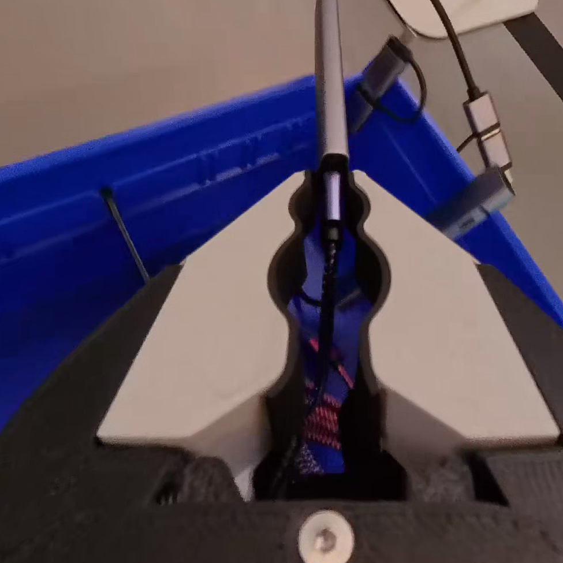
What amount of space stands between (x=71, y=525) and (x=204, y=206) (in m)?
0.211

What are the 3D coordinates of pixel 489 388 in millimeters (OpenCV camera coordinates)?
(32, 16, 70)

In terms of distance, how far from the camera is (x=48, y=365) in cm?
25.3

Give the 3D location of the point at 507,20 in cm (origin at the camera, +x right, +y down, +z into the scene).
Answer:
(21.6, -24.8, 39.0)

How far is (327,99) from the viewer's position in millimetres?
142

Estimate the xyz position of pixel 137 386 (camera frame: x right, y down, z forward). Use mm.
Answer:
(-21, 15, 75)

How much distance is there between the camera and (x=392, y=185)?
0.810ft

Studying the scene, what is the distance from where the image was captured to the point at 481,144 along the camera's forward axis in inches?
7.25

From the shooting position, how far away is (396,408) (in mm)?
71

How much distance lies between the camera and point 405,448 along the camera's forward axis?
0.074 meters

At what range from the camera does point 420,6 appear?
36.9cm

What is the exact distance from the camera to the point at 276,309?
8.6 centimetres

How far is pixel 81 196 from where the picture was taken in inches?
7.83
